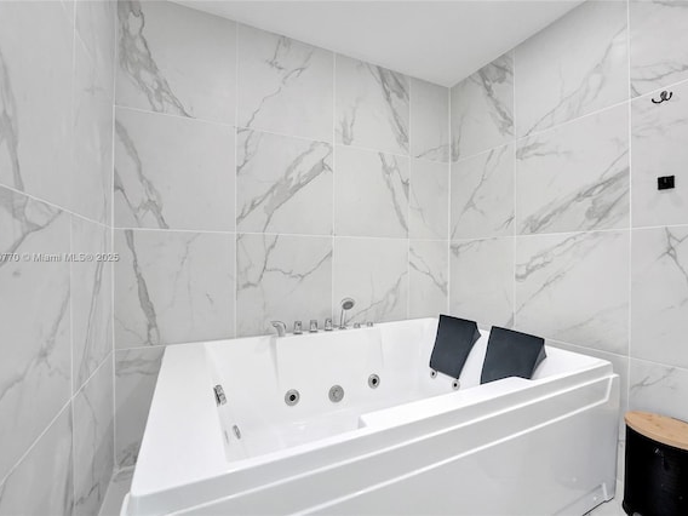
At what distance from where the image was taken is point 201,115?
5.93 feet

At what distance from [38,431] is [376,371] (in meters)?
1.62

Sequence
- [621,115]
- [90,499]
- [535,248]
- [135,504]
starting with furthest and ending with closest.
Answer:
1. [535,248]
2. [621,115]
3. [90,499]
4. [135,504]

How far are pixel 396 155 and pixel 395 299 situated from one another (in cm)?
104

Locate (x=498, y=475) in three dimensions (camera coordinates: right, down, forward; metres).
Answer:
(0.50, 0.70, 1.05)

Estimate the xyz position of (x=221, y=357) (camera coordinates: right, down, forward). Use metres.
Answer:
(-0.64, 0.52, 1.72)

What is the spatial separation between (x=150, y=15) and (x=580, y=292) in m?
2.66

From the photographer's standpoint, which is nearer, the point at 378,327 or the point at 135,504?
the point at 135,504

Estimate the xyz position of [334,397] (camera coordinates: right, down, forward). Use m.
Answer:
(-0.05, 0.83, 1.94)

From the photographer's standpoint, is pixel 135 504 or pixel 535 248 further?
pixel 535 248

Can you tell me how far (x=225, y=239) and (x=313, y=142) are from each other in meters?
0.81

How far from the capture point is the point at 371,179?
227 cm

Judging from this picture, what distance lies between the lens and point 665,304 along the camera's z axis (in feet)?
4.59

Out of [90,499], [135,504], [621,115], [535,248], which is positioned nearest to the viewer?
[135,504]

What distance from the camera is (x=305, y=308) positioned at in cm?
207

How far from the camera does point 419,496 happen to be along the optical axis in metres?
0.89

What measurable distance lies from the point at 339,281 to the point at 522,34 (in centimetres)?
187

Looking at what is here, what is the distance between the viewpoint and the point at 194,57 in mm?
1795

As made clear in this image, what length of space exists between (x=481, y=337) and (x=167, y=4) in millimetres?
2503

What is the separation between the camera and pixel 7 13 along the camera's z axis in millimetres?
700

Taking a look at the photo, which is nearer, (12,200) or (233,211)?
(12,200)

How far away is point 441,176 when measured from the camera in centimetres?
255

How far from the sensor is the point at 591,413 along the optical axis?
1.30 metres
